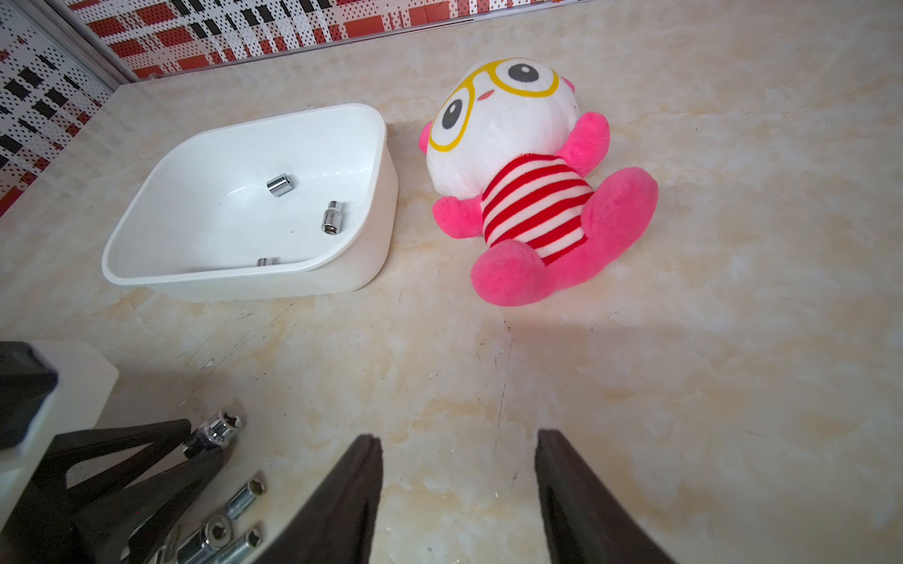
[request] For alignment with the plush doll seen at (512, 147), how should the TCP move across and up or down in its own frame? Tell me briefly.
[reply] Go 38 millimeters right and 66 millimeters up.
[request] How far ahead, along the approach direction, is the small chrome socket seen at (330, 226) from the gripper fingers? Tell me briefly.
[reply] Estimated 231 millimeters.
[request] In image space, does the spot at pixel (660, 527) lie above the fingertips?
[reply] No.
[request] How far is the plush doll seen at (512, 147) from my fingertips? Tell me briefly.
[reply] Approximately 178 millimeters.
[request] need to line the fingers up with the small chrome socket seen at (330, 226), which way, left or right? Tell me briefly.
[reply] Easy: left.
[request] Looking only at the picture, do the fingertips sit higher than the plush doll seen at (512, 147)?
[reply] No.
